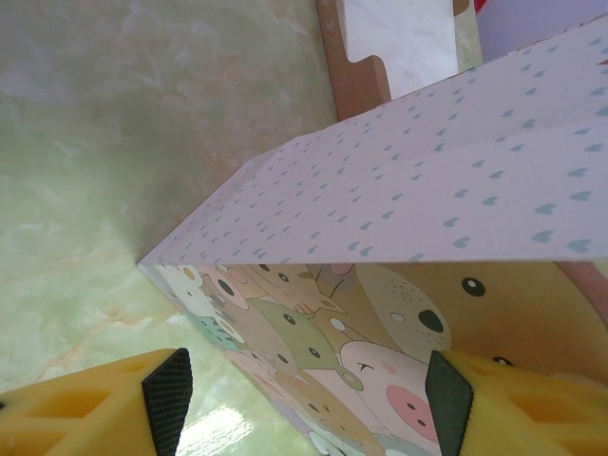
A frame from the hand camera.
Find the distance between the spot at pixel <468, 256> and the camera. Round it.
8 centimetres
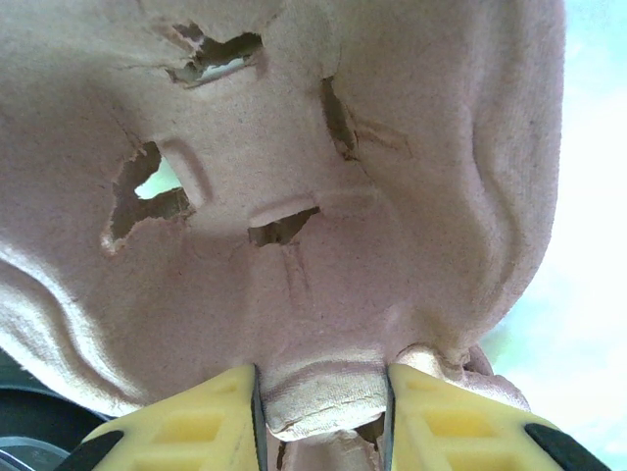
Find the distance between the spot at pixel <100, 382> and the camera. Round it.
8 centimetres
